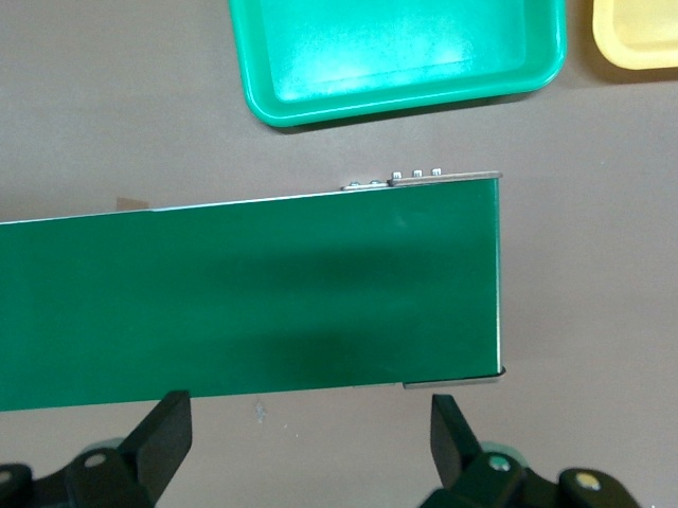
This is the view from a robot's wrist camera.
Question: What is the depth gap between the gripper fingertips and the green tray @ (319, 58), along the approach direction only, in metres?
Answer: roughly 0.201 metres

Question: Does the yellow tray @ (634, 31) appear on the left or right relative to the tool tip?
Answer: right

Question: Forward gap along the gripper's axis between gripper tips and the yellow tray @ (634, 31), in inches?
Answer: roughly 7.5 inches

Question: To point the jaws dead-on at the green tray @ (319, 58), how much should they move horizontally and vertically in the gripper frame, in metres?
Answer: left: 0.006 metres / up: 0.202 metres

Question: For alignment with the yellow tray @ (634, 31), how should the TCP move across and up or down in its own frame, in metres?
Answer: right: 0.250 metres / up: 0.221 metres

